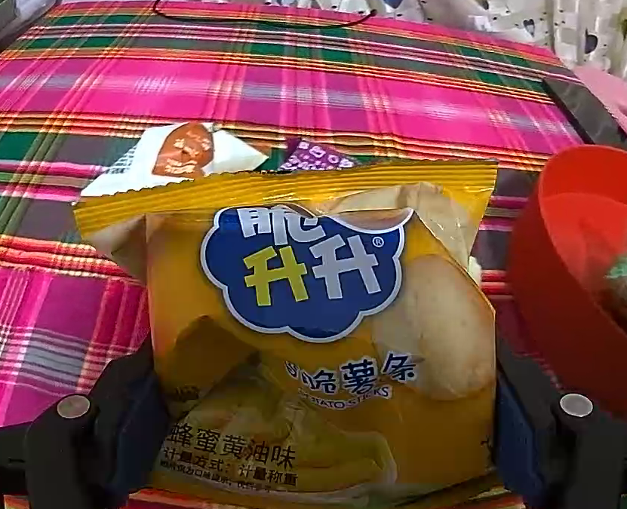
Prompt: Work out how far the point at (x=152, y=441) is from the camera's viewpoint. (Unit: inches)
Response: ~3.4in

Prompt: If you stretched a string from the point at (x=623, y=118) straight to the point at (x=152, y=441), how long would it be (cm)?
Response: ~79.4cm

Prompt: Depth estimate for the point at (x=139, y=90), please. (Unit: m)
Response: ~0.375m

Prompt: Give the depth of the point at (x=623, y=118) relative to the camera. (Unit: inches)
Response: ~24.1in

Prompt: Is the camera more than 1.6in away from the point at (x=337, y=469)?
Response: yes

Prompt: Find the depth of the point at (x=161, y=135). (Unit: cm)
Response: ~24.1cm

